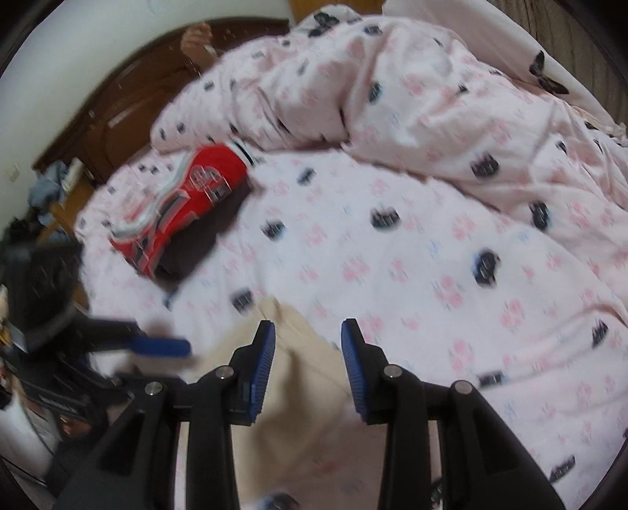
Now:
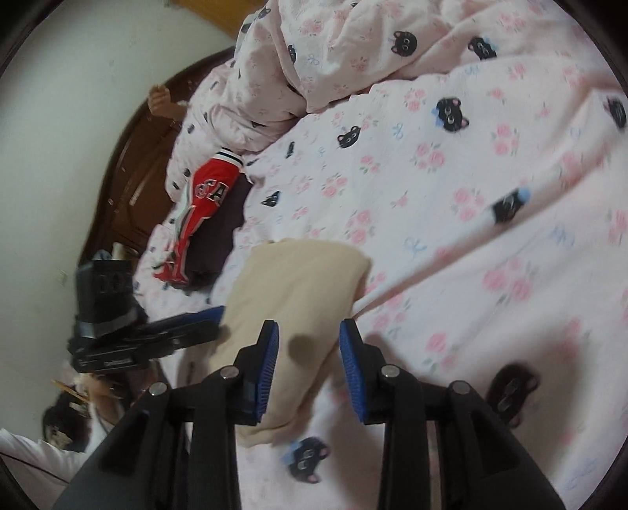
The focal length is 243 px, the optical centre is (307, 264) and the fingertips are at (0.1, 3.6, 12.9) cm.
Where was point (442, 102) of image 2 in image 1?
[486, 252]
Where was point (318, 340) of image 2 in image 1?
[309, 419]
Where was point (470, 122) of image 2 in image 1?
[496, 283]
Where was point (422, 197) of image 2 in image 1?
[430, 329]
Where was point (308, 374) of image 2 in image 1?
[293, 448]
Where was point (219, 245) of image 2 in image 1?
[197, 245]
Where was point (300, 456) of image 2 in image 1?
[272, 506]
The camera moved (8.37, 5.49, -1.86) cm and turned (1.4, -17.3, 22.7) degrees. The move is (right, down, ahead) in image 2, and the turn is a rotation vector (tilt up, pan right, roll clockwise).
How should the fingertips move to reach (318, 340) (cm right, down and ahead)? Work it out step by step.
Same point in image 1: (309, 419)
Lens distortion: too large to triangulate
Depth by eye: about 14.7 cm
Right of the camera: about 0.7 cm
Down from the camera: about 4.8 cm
From the fingertips = (right, down, depth) - fingertips = (0.7, 4.8, 14.7) - (0.1, 3.6, 12.9) = (0.6, 1.2, 1.8) cm
Between the fingers? maybe
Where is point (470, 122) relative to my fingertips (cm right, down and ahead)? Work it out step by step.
Same point in image 1: (496, 283)
Lens distortion: too large to triangulate
Depth by eye: about 13.2 cm
Right of the camera: about 12.7 cm
Down from the camera: about -11.1 cm
From the fingertips = (right, down, depth) - fingertips = (12.7, -11.1, 13.2) - (0.1, 3.6, 12.9) = (12.6, -14.7, 0.3) cm
Between the fingers? no
